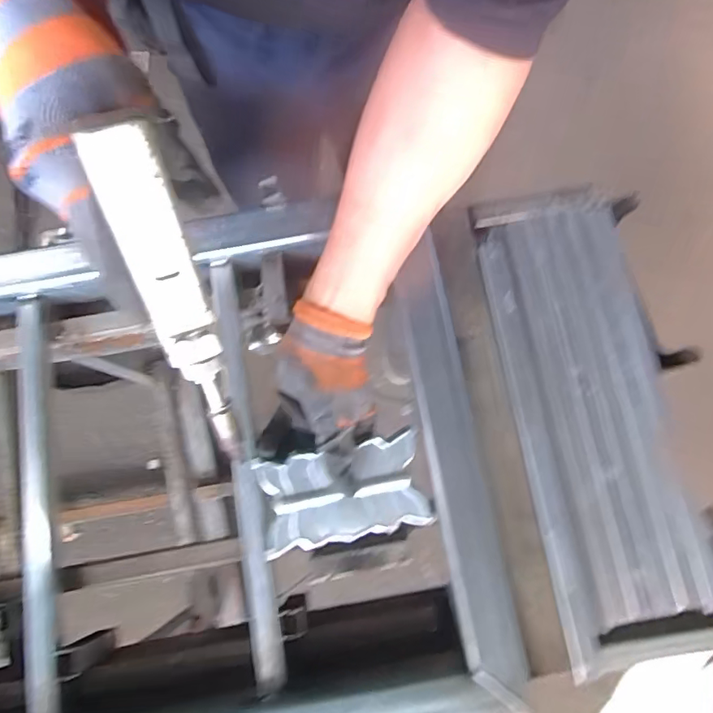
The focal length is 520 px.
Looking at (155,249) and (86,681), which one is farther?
(86,681)

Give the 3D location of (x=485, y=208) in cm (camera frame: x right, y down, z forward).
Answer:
(12.8, -14.8, 51.4)

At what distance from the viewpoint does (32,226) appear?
1.38m

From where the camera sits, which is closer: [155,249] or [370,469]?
[155,249]

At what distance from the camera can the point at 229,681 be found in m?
0.42

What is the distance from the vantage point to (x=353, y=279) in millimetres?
400

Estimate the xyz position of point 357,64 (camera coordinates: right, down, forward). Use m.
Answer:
(0.001, -0.276, 0.488)

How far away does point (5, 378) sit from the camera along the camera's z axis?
55.7 centimetres

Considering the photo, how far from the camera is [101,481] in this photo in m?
1.22

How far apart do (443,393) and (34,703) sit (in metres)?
0.41

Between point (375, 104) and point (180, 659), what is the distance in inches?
19.05

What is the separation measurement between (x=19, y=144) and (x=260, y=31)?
0.32m

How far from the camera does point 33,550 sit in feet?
1.41

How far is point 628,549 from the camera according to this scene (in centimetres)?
44.9

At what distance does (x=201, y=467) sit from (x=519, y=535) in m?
0.96

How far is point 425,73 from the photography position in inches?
13.36

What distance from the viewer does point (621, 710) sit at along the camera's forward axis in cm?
132.2

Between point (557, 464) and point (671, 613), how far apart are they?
6.12 inches

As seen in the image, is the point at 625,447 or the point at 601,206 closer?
the point at 625,447

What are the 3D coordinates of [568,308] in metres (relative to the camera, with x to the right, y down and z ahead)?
(0.203, -0.046, 0.493)

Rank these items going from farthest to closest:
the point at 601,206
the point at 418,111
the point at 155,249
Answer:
the point at 601,206 > the point at 418,111 > the point at 155,249

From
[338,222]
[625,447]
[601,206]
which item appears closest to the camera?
[338,222]

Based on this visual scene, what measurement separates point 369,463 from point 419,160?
0.800 feet
